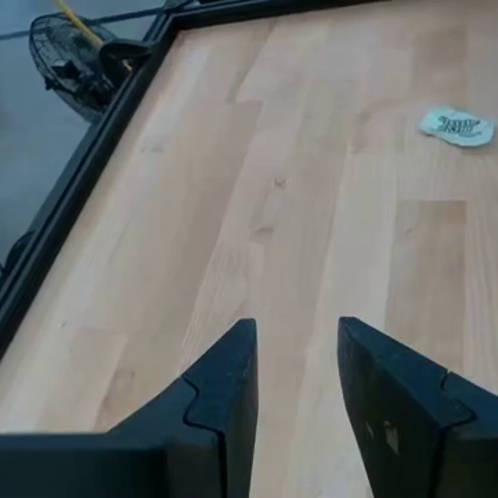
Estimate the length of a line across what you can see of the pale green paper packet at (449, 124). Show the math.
Actual size ≈ 5.7 cm
Endpoints: (425, 117), (492, 138)
Apparent size = √((492 - 425)² + (138 - 117)²) = 70 px
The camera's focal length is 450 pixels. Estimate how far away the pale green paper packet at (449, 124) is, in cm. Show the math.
Depth = focal length · actual size / apparent size = 450 · 5.7 / 70 = 36.6 cm
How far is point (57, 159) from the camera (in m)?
2.082
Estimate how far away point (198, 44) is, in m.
0.556
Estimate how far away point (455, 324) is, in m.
0.277
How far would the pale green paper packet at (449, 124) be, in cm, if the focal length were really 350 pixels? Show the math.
Depth = focal length · actual size / apparent size = 350 · 5.7 / 70 = 28.5 cm
